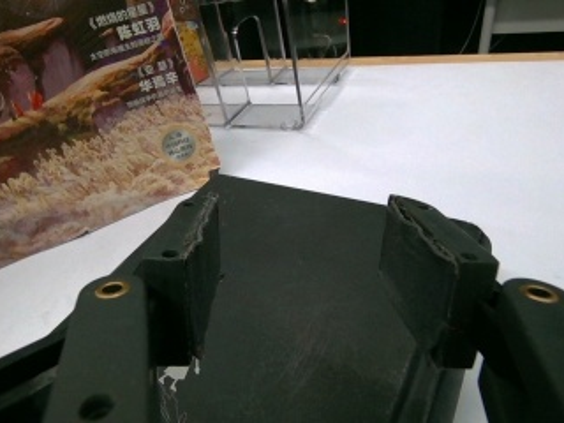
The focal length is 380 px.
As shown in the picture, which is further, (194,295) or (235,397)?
(235,397)

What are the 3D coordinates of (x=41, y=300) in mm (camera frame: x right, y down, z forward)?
(-148, 55, 230)

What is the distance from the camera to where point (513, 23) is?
5.065 ft

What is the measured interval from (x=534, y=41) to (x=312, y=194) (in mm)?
1911

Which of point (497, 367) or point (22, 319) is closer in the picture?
point (497, 367)

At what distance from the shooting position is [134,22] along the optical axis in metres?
0.23

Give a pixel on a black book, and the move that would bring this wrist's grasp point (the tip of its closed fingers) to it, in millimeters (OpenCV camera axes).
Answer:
(304, 307), offset (3, 30, 35)

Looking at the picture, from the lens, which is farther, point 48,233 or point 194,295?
point 48,233

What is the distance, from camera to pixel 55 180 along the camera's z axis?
0.25 metres

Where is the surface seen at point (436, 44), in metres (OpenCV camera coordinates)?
(0.609, -0.659, 1.528)

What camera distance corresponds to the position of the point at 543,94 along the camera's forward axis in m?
0.31

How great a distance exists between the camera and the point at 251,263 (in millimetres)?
171

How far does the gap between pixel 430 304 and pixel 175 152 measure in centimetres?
23.5

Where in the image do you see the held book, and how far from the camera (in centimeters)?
[48,115], 23.5 centimeters

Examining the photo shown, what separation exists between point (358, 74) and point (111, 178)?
279 mm

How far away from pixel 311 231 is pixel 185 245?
108 mm

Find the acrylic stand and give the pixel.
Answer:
(277, 60)

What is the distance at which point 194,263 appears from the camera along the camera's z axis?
76 mm

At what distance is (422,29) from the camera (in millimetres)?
1542

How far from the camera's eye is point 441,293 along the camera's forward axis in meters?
0.08
